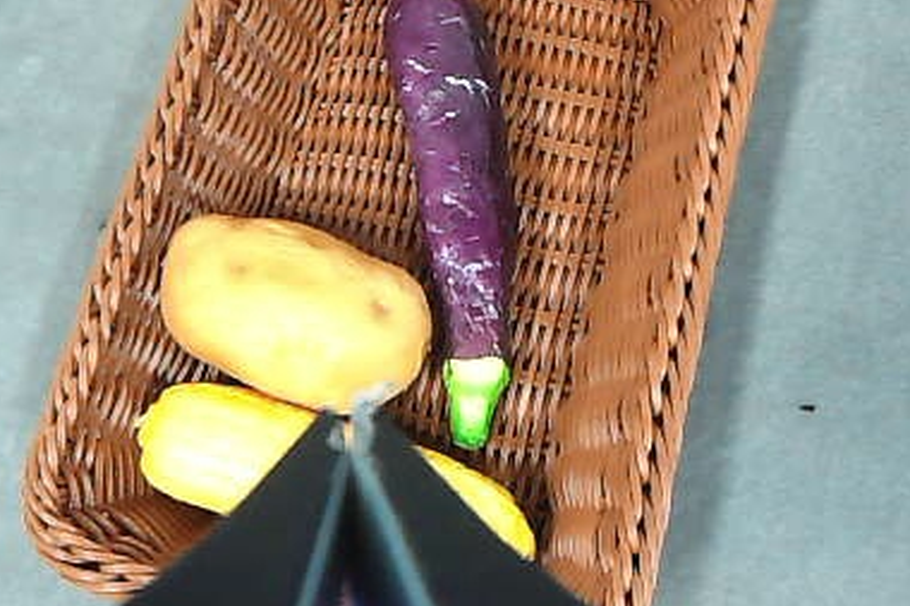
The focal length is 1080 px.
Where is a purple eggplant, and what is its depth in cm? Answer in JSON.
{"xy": [453, 168], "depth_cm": 37.1}
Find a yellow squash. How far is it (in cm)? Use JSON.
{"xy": [207, 446], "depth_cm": 34.8}
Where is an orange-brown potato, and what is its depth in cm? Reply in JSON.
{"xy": [293, 310], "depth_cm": 34.2}
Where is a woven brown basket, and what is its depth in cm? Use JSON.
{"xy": [681, 202], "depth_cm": 34.7}
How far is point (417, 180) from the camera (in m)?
0.379
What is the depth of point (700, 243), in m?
0.339
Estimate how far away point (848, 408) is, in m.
0.375
